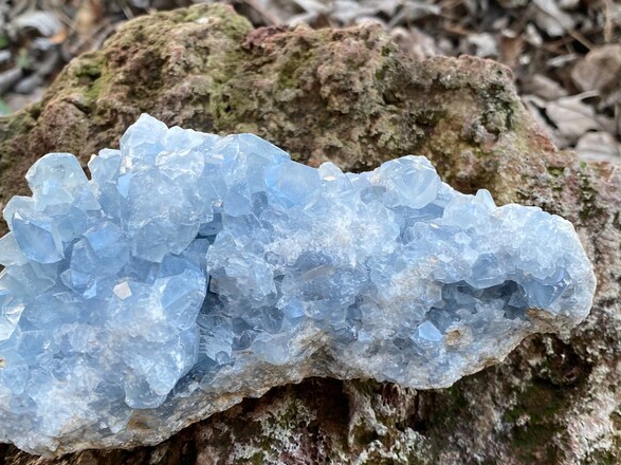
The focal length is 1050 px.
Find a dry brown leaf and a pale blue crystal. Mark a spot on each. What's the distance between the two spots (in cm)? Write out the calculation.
Dry brown leaf: pixel (572, 117), depth ≈ 46.2 cm
Pale blue crystal: pixel (233, 290), depth ≈ 27.7 cm
Offset in the image plane ≈ 16.3 cm
Depth offset = 46.2 - 27.7 = 18.5 cm
Distance = sqrt(offset in the image plane^2 + depth offset^2) = sqrt(16.3^2 + 18.5^2) = 24.7 cm
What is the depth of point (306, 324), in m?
0.284
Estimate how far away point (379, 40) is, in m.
0.341
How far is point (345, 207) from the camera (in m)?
0.284
